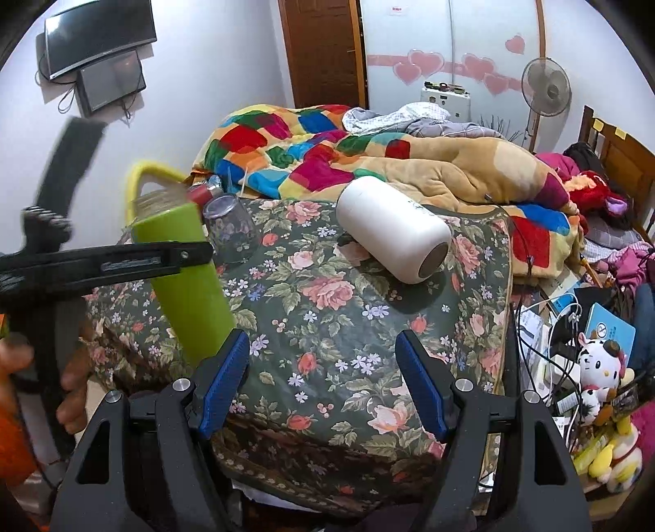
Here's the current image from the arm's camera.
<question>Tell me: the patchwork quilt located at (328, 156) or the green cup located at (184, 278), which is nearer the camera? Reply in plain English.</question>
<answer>Weighing the patchwork quilt located at (328, 156) against the green cup located at (184, 278) for camera distance, the nearer is the green cup.</answer>
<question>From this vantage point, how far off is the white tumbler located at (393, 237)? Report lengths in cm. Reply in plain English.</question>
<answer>The white tumbler located at (393, 237) appears at a camera distance of 25.0 cm.</answer>
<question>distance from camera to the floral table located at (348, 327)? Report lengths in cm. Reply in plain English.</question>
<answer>The depth of the floral table located at (348, 327) is 26.7 cm.</answer>
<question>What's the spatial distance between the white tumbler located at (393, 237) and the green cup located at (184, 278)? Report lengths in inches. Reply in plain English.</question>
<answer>From the white tumbler located at (393, 237) to the green cup located at (184, 278) it is 7.8 in.</answer>
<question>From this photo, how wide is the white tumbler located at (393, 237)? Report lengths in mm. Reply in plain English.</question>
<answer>A grasp on the white tumbler located at (393, 237) requires a jaw opening of about 78 mm.</answer>
